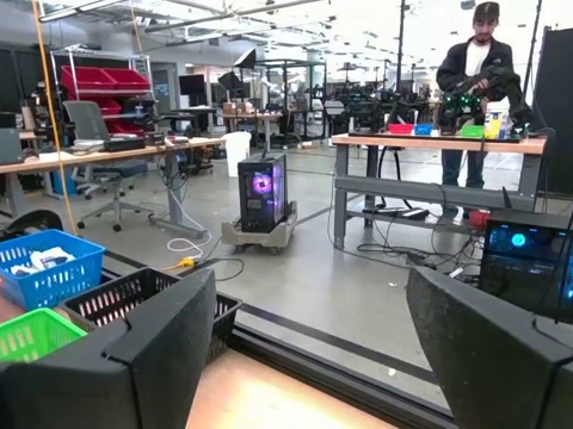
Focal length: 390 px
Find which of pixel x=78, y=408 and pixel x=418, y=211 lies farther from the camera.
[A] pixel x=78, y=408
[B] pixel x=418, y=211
[B]

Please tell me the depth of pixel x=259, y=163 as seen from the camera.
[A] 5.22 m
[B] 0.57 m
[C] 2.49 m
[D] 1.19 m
[C]

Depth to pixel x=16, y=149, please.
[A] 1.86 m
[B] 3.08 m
[A]

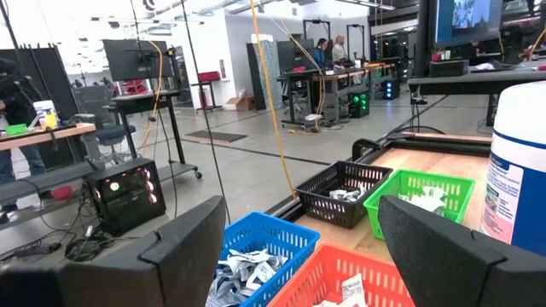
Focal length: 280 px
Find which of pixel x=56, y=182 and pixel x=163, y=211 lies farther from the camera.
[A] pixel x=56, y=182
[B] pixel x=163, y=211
[B]

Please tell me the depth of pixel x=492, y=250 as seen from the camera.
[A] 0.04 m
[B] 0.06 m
[B]

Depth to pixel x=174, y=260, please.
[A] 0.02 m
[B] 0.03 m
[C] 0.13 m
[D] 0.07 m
[D]

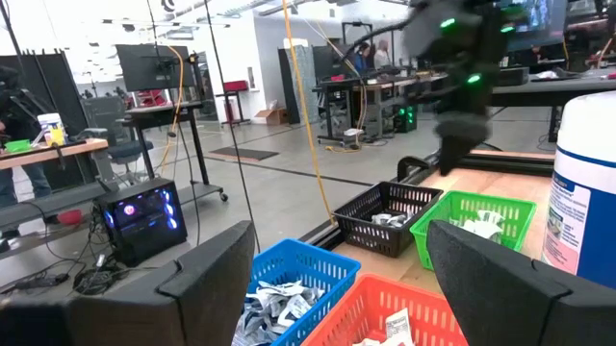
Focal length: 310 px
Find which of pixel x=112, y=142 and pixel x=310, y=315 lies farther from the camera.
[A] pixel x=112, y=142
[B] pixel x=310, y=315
[A]

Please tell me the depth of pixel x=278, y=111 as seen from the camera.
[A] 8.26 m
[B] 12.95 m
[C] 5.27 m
[C]

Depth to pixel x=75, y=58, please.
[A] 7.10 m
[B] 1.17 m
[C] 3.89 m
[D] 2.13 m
[C]

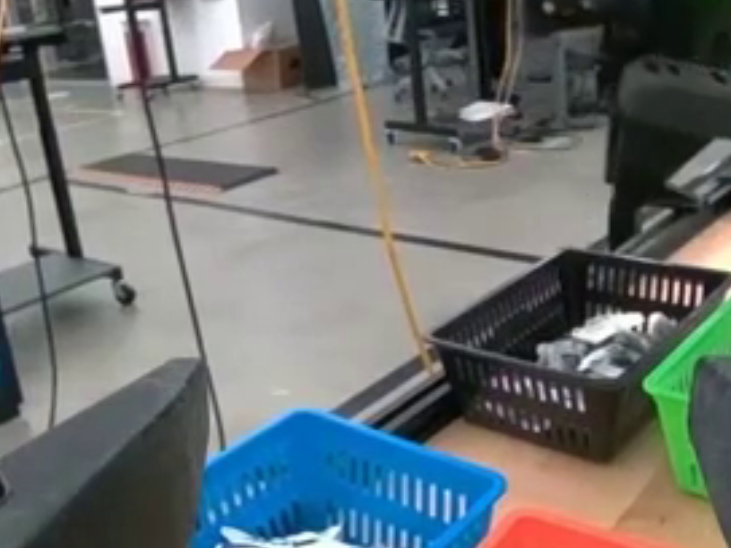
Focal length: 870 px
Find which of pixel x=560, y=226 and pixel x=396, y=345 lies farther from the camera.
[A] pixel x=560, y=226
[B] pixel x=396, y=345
[A]

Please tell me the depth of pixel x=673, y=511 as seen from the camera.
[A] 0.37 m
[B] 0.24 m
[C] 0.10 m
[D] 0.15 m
[A]

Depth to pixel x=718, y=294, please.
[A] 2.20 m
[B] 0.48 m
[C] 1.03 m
[B]

